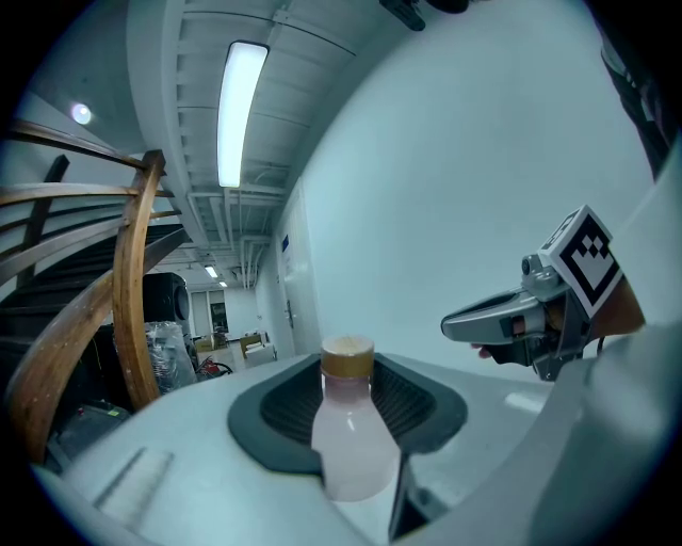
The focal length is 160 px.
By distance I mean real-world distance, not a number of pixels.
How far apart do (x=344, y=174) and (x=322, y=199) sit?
0.246 metres

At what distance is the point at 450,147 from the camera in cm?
33.5

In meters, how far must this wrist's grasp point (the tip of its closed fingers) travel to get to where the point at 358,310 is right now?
0.640

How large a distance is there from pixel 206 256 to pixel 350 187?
3.223m

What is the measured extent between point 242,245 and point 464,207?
2.798 meters

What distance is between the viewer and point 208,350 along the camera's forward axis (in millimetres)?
3431

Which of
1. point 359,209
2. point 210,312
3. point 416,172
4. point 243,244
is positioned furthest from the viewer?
point 210,312

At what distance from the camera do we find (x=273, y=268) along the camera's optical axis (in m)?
2.294

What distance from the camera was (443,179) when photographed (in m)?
0.375

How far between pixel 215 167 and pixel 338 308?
1782 millimetres

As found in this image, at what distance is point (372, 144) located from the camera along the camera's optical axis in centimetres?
56.7

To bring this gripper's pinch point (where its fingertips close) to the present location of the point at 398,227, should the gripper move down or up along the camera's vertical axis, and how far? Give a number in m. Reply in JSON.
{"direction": "up", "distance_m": 0.220}

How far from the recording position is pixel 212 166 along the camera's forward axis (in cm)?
113.9

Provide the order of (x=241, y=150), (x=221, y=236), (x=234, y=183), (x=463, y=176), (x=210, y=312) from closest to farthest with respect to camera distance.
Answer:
(x=463, y=176) → (x=241, y=150) → (x=234, y=183) → (x=221, y=236) → (x=210, y=312)

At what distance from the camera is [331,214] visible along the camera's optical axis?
2.837 feet

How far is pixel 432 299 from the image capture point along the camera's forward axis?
1.466 feet

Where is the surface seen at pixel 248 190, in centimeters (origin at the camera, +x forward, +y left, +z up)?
(132.2, 91.6, 82.8)

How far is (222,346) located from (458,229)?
17.813 feet

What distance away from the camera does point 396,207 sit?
1.715 ft

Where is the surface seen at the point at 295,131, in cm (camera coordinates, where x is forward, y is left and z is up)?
(108.4, 41.2, 124.4)

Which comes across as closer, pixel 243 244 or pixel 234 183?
pixel 234 183

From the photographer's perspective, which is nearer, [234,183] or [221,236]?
[234,183]

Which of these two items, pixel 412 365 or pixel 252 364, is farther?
pixel 252 364

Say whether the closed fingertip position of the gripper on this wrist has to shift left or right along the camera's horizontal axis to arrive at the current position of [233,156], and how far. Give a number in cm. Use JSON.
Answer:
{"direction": "left", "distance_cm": 80.2}

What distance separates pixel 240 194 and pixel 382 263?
162.5cm

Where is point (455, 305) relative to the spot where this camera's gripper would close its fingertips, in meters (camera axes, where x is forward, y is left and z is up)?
(0.279, -0.301, -0.029)

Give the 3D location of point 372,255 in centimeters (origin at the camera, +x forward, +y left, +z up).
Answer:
(64.3, -11.7, 8.2)
